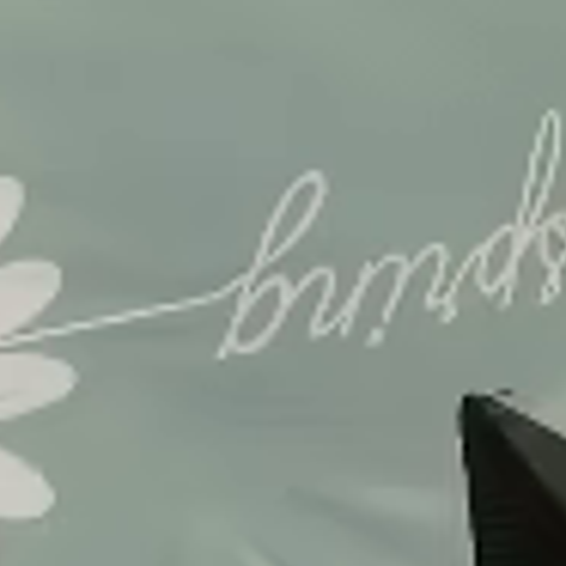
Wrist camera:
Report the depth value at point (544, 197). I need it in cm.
Roughly 34.6 centimeters.
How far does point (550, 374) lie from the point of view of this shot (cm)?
Roughly 35.5 centimeters from the viewpoint.
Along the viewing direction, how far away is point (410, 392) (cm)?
The camera is 33.8 centimeters from point (410, 392).
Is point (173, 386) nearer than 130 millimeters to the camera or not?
no
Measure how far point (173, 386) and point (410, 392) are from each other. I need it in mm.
About 60 millimeters.
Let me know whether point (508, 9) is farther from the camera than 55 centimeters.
no
